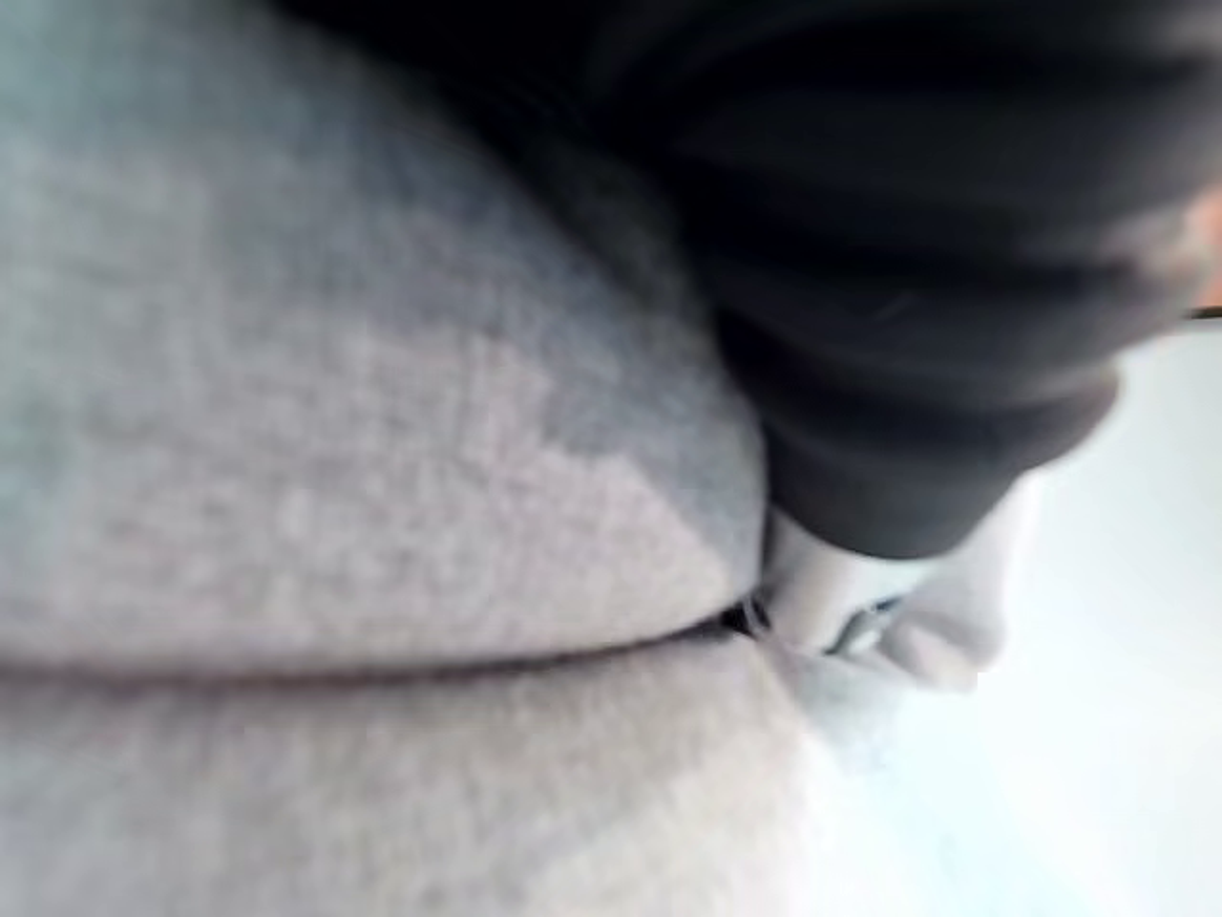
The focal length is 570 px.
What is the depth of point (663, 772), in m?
0.073
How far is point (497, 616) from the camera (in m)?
0.065
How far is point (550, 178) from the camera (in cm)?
6.7
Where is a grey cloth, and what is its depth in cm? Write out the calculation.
Location: (337, 415)
Opposite edges: (381, 75), (381, 667)
Size in the image = 667 − 75 = 592 px
Physical size ≈ 5.7 cm
Distance from the camera = focal length × physical size / size in the image = 570 × 5.7 / 592 = 5.5 cm
